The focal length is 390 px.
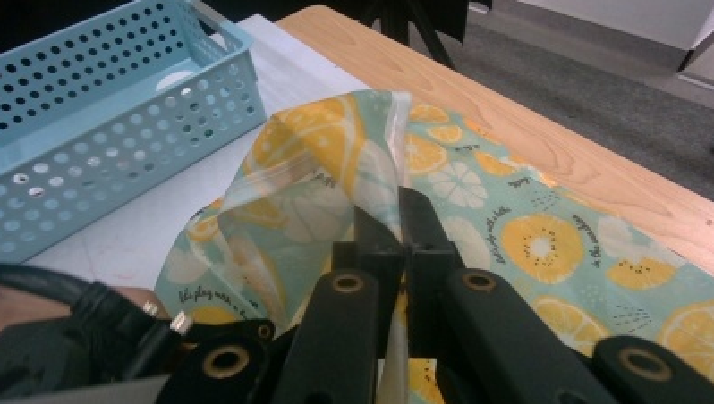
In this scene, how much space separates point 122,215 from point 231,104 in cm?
13.8

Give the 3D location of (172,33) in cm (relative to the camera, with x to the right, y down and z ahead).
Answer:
(-22.8, -20.9, 47.2)

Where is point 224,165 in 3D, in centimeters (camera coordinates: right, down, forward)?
(-12.4, -3.4, 36.1)

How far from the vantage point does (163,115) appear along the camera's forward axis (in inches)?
12.58

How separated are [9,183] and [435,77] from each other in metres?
0.397

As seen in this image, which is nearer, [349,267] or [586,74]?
[349,267]

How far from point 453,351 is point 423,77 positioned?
16.11 inches

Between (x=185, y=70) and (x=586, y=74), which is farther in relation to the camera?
(x=586, y=74)

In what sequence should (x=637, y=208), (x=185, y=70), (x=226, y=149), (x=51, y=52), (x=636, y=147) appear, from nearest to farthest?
(x=637, y=208) < (x=226, y=149) < (x=51, y=52) < (x=185, y=70) < (x=636, y=147)

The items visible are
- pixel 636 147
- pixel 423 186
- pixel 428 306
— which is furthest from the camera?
pixel 636 147

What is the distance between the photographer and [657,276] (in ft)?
0.756

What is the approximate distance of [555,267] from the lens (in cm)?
24.4

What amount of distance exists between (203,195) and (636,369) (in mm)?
337

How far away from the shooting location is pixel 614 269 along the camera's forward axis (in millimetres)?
238

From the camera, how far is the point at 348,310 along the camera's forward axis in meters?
0.065

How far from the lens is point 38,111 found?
0.424m

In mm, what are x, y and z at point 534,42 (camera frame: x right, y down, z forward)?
(690, -625, 1510)

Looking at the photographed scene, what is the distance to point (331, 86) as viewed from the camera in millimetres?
418

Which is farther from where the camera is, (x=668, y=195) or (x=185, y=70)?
(x=185, y=70)

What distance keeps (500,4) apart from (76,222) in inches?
71.01

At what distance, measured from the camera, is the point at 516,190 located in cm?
27.9

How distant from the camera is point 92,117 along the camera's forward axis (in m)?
0.440

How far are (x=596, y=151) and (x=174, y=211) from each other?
1.223ft
